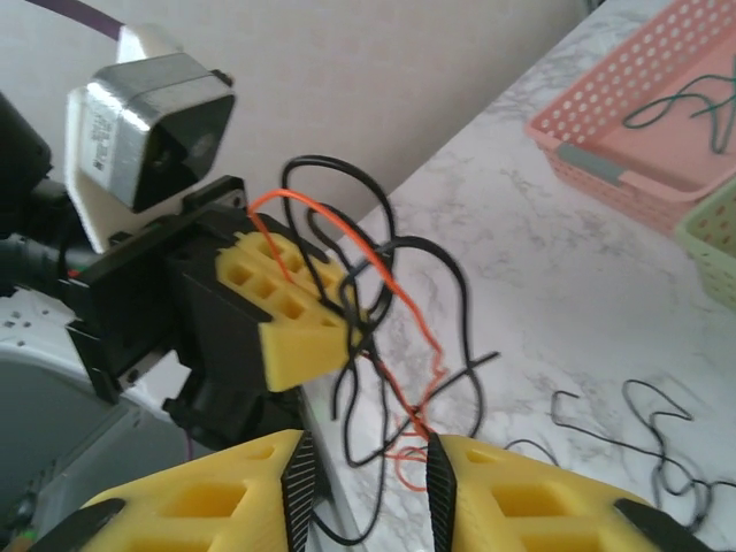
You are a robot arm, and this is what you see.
**Question:** Quick one: depth of the point at (323, 484)?
1. 46.0 centimetres
2. 12.2 centimetres
3. 23.7 centimetres
**Answer:** 1

**Question:** What's the camera depth reading for the point at (146, 481)?
1. 16.3 centimetres
2. 4.5 centimetres
3. 10.6 centimetres
4. 6.9 centimetres
**Answer:** 4

**Question:** Report the depth value at the point at (522, 69).
1. 76.7 centimetres
2. 48.6 centimetres
**Answer:** 1

